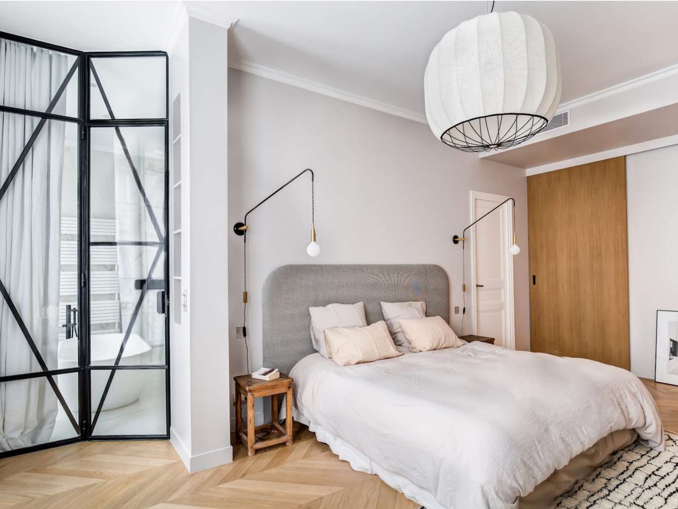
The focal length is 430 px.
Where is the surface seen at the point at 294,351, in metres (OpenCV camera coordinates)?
(-0.34, 0.76, 3.34)

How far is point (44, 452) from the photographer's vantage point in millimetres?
2834

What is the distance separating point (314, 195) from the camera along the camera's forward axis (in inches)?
140

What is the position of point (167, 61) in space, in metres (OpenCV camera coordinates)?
(-1.23, -1.38, 3.12)

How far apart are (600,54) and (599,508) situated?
9.88 feet

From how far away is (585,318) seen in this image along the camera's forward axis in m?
4.79

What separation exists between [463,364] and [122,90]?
3080mm

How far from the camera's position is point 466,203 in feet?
15.6

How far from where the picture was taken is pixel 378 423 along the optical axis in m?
2.27

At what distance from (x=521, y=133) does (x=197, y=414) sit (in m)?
2.39

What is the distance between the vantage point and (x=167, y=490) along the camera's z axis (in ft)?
7.74

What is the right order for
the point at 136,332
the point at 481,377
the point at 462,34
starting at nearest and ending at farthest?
the point at 462,34
the point at 481,377
the point at 136,332

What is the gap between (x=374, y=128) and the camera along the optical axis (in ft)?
13.1

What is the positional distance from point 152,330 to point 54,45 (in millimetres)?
2057

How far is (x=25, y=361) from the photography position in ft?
9.35

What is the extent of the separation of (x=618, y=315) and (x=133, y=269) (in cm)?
476

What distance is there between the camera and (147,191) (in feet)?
10.2

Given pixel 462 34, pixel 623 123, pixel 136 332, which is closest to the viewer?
pixel 462 34

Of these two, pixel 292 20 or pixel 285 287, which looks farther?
pixel 285 287

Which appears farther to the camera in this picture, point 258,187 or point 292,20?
point 258,187

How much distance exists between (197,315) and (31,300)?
1.19 meters

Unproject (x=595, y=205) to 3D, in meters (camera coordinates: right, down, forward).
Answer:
(2.92, -0.55, 4.72)

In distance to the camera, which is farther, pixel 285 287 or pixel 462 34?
pixel 285 287
